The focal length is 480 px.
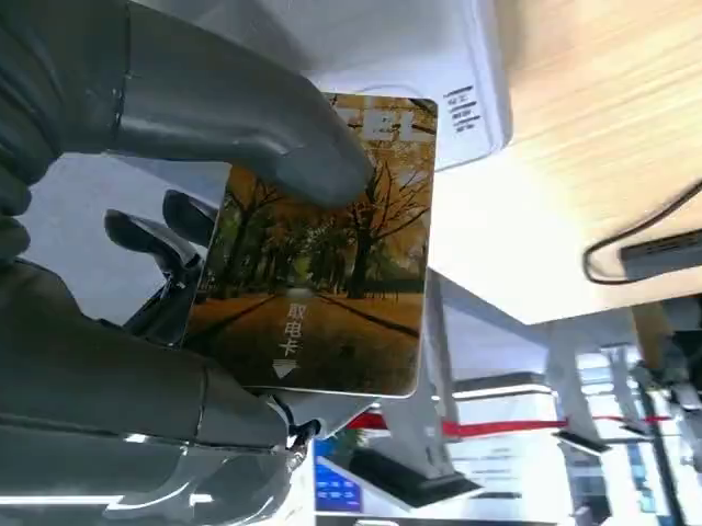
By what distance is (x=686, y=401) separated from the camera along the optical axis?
1580mm

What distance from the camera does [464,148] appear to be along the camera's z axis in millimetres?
182

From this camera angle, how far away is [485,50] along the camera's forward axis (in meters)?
0.141

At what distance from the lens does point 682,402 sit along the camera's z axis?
158.0cm

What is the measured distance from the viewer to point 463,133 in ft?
0.572
